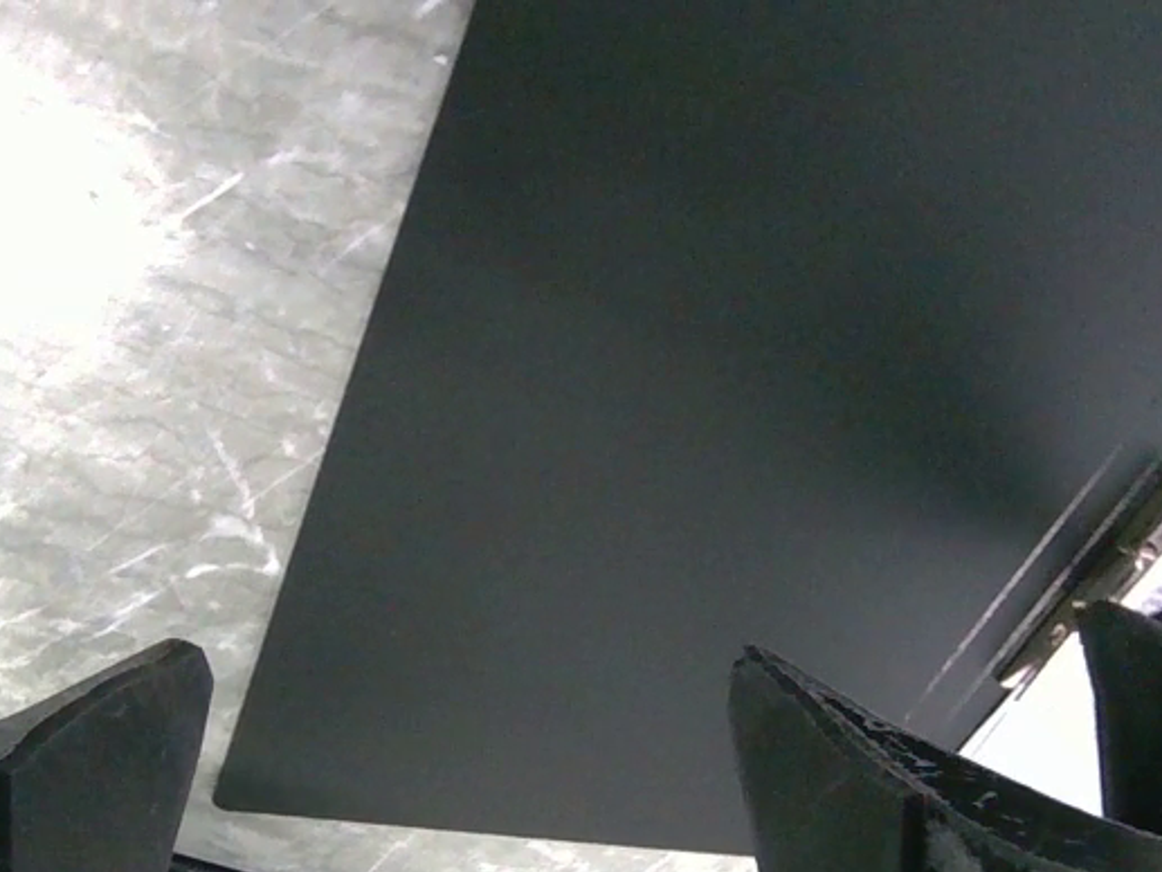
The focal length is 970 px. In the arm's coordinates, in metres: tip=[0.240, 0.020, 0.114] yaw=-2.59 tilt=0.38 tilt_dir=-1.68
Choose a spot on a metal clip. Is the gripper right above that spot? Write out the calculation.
Metal clip: at (1156, 511)
Where the gripper would land: (374, 376)
Gap right in the image ≈ 0.254 m
Gap up in the image ≈ -0.070 m
Image right, in the arm's axes = (cos(yaw), sin(yaw)) = (cos(-2.59), sin(-2.59)) = (-0.852, -0.524)
Image up, in the arm's axes = (-sin(yaw), cos(yaw)) = (0.524, -0.852)
Move = gap right × image right + gap up × image up = 0.254 × (-0.852, -0.524) + (-0.070) × (0.524, -0.852) = (-0.253, -0.073) m
New position = tip + move = (0.240, 0.020) + (-0.253, -0.073) = (-0.013, -0.053) m
Length of the move = √((-0.253)² + (-0.073)²) = 0.263 m
Lined up (within 0.02 m)? 0.263 ≥ 0.02, so no
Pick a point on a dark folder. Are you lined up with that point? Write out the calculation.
Dark folder: at (864, 268)
Where the gripper would land: (374, 376)
Gap right in the image ≈ 0.126 m
Gap up in the image ≈ 0.020 m
Image right, in the arm's axes = (cos(yaw), sin(yaw)) = (cos(-2.59), sin(-2.59)) = (-0.852, -0.524)
Image up, in the arm's axes = (-sin(yaw), cos(yaw)) = (0.524, -0.852)
Move = gap right × image right + gap up × image up = 0.126 × (-0.852, -0.524) + 0.020 × (0.524, -0.852) = (-0.097, -0.083) m
New position = tip + move = (0.240, 0.020) + (-0.097, -0.083) = (0.143, -0.063) m
Length of the move = √((-0.097)² + (-0.083)²) = 0.128 m
Lined up (within 0.02 m)? 0.128 ≥ 0.02, so no
